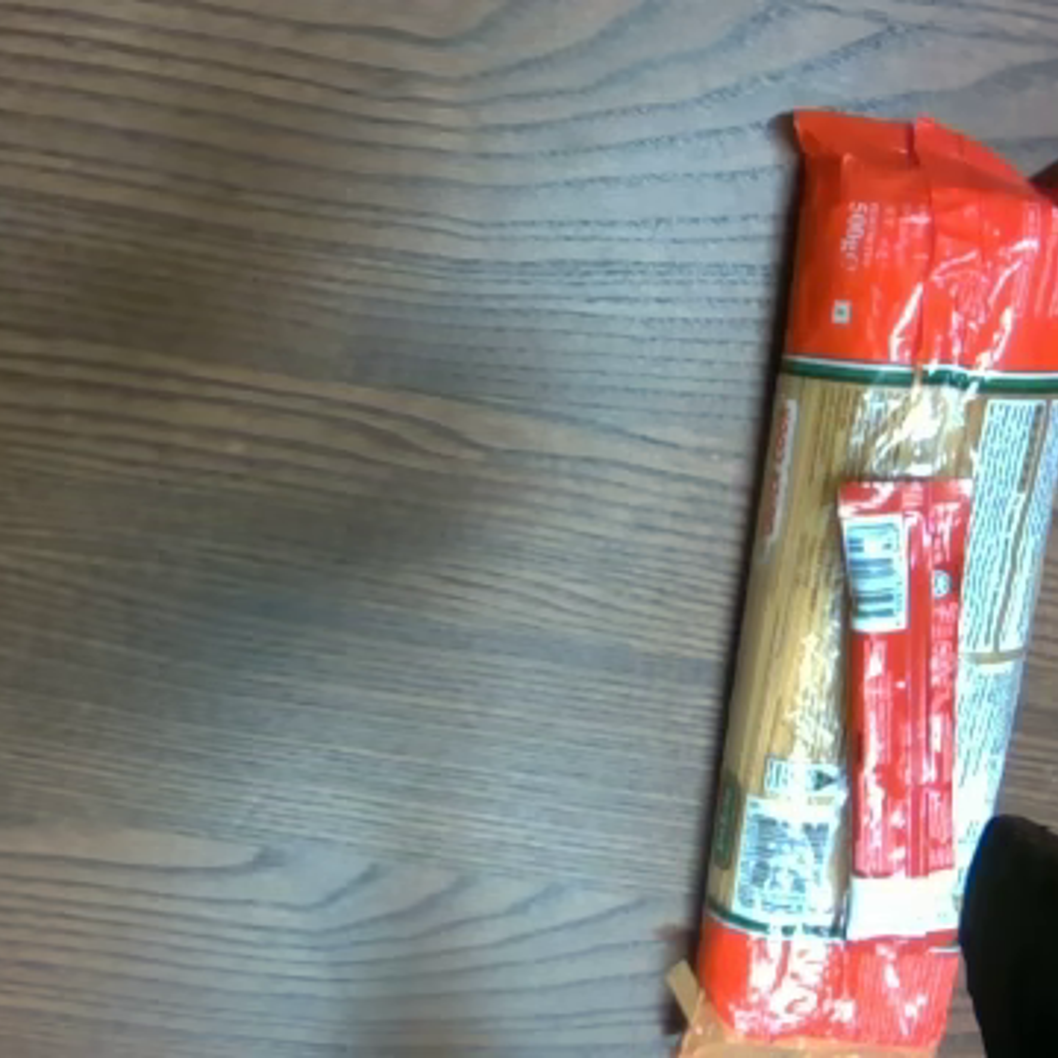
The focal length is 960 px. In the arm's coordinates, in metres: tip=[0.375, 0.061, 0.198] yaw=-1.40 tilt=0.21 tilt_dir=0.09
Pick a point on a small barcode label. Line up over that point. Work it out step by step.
Small barcode label: pixel (874, 533)
Going straight down, the gripper lands at: (431, 479)
Gap right in the image ≈ 0.120 m
Gap up in the image ≈ -0.005 m
Image right, in the arm's axes = (cos(yaw), sin(yaw)) = (cos(-1.40), sin(-1.40)) = (0.170, -0.985)
Image up, in the arm's axes = (-sin(yaw), cos(yaw)) = (0.985, 0.170)
Move = gap right × image right + gap up × image up = 0.120 × (0.170, -0.985) + (-0.005) × (0.985, 0.170) = (0.015, -0.119) m
Goal = tip + move = (0.375, 0.061) + (0.015, -0.119) = (0.390, -0.058) m
Length of the move = √(0.015² + (-0.119)²) = 0.120 m
Lined up to begin with (within 0.02 m)? 0.120 ≥ 0.02, so no
